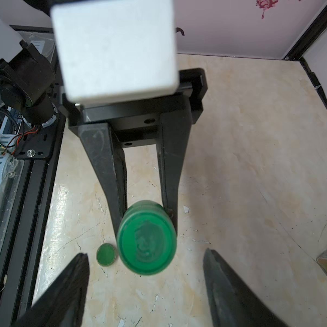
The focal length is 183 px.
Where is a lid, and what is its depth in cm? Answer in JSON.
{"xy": [146, 242], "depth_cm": 9.7}
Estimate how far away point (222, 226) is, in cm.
35.5
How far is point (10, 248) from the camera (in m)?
0.311
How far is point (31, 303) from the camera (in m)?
0.281
